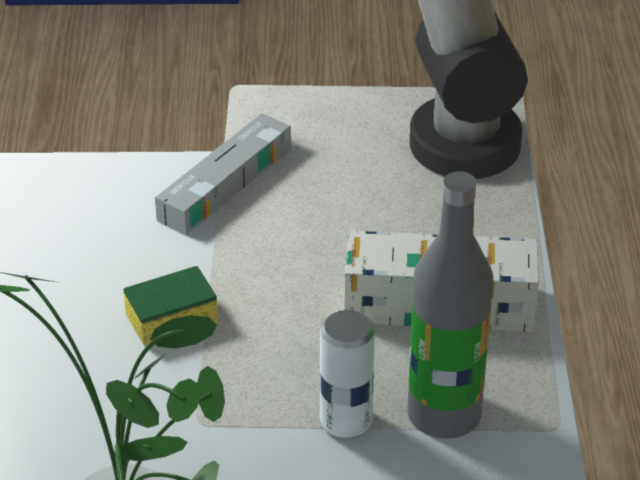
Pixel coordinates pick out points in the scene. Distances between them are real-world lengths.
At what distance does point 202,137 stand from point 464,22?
1430 millimetres

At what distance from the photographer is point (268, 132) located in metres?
2.085

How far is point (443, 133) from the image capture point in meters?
2.076

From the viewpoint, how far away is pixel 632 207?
3.173 metres

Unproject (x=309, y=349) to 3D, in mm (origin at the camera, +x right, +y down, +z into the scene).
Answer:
(-11, 116, 1858)

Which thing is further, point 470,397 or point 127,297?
point 127,297

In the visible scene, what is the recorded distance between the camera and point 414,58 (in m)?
3.527

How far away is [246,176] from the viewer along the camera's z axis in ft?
6.746

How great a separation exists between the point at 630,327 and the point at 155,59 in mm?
1155

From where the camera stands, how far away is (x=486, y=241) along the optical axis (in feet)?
6.167

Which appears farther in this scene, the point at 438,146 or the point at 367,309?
the point at 438,146

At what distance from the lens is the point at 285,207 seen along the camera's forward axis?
6.679 feet

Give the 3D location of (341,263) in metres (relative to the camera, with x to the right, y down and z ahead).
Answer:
(0.024, 0.026, 1.962)

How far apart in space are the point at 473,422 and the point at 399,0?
80.52 inches

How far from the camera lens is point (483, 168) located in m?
2.062

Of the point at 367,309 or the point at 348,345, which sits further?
the point at 367,309

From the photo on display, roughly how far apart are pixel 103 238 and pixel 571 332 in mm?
1155
